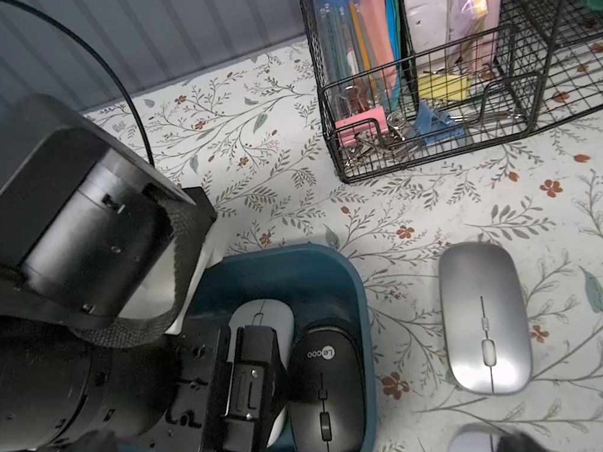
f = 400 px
I want to know how far the surface at [309, 380] is from the camera. Measure in inches. No need to be exact. Format: JSON Answer: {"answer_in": 11}
Which lies at a shorter distance from the camera: the surface at [128, 25] or the surface at [1, 203]? Format: JSON Answer: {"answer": "surface at [1, 203]"}
Which lies at the greater depth: the surface at [388, 50] or the surface at [152, 319]? Format: JSON Answer: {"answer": "surface at [388, 50]"}
So which is further, the surface at [423, 429] or the surface at [56, 266]? Format: JSON Answer: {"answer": "surface at [423, 429]"}
